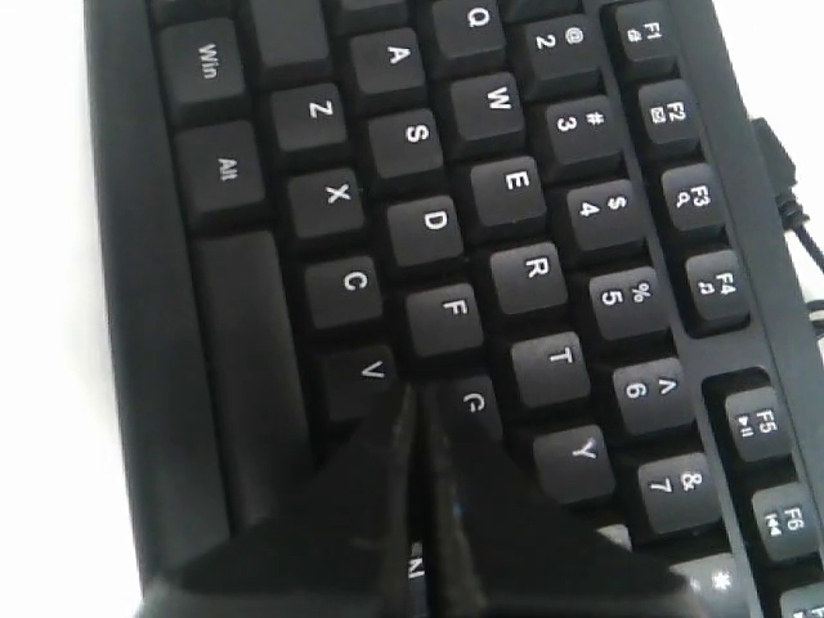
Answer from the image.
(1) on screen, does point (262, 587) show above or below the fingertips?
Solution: Point (262, 587) appears below the fingertips in the shot.
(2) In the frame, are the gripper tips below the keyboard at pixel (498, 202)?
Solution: Yes.
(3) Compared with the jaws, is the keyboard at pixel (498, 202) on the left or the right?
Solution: Right!
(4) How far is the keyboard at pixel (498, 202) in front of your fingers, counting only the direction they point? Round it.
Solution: Something like 1 inch.
